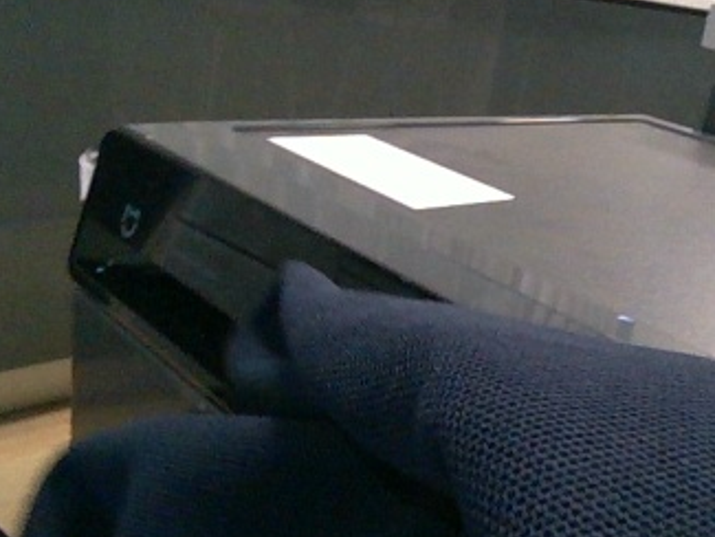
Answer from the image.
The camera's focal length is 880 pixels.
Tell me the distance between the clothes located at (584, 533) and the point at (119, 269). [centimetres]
40.7 centimetres.
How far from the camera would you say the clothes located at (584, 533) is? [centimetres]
6.6 centimetres.
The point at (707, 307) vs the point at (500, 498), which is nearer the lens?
The point at (500, 498).
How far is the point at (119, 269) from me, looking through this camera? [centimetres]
45.0 centimetres.
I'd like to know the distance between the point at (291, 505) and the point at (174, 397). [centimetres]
31.8 centimetres.
